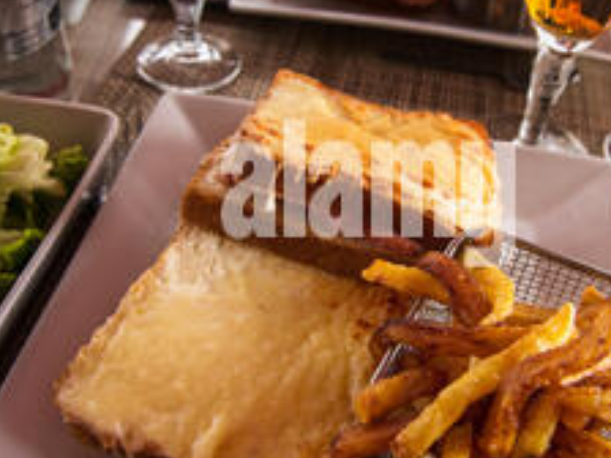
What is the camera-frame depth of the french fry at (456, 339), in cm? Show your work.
Edge pixels: (385, 332), (522, 336)
True size parallel to the image plane ≈ 5.1 cm
Size in the image = √((522 - 385)² + (336 - 332)²) = 137 px
Focal length ≈ 870 px
Distance from the camera = focal length × true size / size in the image = 870 × 5.1 / 137 = 32.4 cm
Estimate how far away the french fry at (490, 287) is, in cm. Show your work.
Edge pixels: (474, 248), (494, 323)
True size parallel to the image plane ≈ 3.0 cm
Size in the image = √((494 - 474)² + (323 - 248)²) = 78 px
Distance from the camera = focal length × true size / size in the image = 870 × 3.0 / 78 = 33.5 cm
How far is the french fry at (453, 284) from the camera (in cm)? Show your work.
Edge pixels: (424, 254), (482, 320)
True size parallel to the image plane ≈ 3.4 cm
Size in the image = √((482 - 424)² + (320 - 254)²) = 88 px
Distance from the camera = focal length × true size / size in the image = 870 × 3.4 / 88 = 33.6 cm
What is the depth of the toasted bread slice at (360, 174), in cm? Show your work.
Edge pixels: (218, 144), (499, 224)
True size parallel to the image plane ≈ 13.9 cm
Size in the image = √((499 - 218)² + (224 - 144)²) = 292 px
Distance from the camera = focal length × true size / size in the image = 870 × 13.9 / 292 = 41.4 cm
